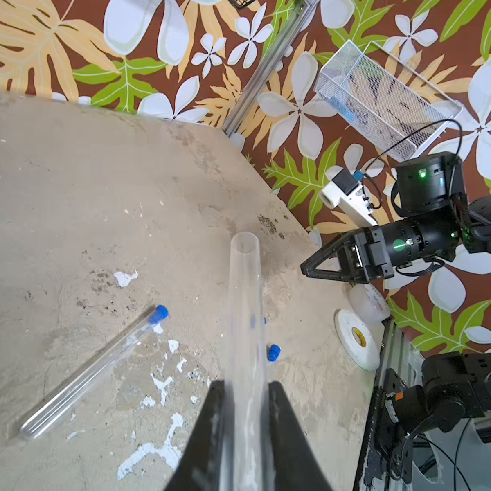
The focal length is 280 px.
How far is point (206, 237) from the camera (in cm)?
48.5
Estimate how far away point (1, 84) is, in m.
0.423
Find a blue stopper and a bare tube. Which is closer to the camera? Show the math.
Blue stopper: pixel (161, 312), depth ≈ 32.5 cm
Bare tube: pixel (245, 382), depth ≈ 8.1 cm
Comparison: 8.1 < 32.5
Closer to the camera: bare tube
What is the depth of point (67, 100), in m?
0.507
